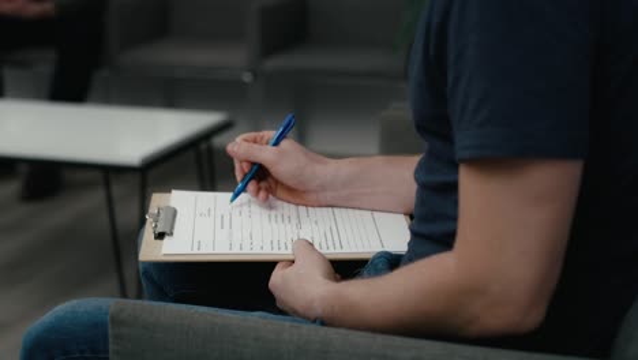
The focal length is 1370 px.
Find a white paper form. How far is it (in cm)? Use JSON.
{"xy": [277, 227], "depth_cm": 165.8}
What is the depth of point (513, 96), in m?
1.247
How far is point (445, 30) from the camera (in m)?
1.287
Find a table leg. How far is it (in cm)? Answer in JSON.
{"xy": [115, 235], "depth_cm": 275.0}
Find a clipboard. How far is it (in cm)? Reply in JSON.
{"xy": [156, 247], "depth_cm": 156.4}
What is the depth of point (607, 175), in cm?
132.8
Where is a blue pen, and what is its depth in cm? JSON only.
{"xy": [256, 167], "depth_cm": 176.5}
